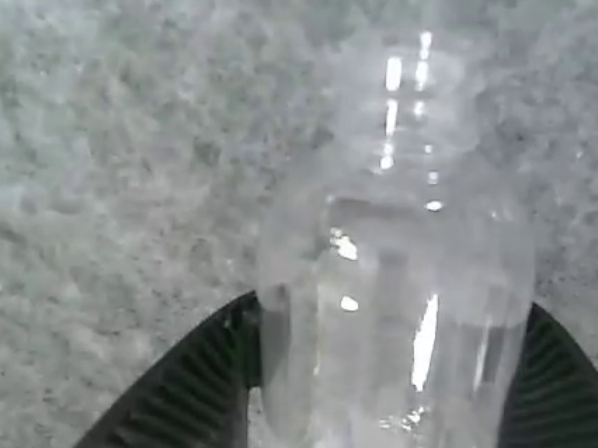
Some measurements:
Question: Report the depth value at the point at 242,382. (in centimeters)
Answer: 10.7

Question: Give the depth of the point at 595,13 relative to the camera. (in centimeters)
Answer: 10.0

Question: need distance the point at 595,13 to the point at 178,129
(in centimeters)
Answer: 7.6

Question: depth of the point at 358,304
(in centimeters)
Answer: 12.2

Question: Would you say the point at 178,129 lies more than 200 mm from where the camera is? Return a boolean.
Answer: False

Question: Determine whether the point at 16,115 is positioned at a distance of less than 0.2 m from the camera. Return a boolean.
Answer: True

